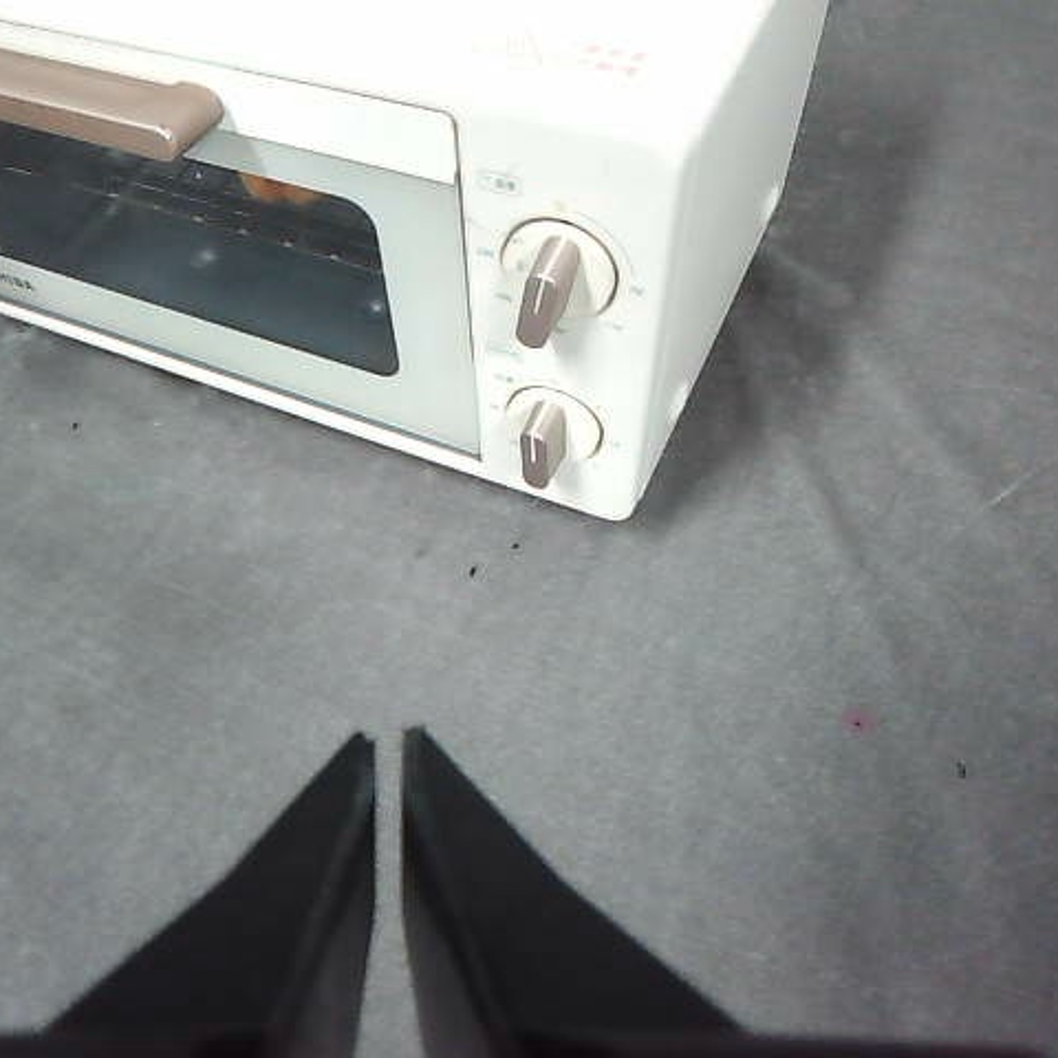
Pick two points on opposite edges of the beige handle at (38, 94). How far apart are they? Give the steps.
Physical span ≈ 2.4 cm
Edge pixels: (32, 126), (46, 59)
Span in pixels = √((46 − 32)² + (126 − 59)²) = 68 px
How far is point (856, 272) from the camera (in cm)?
49.0
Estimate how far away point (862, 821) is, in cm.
35.2
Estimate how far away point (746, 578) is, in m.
0.408
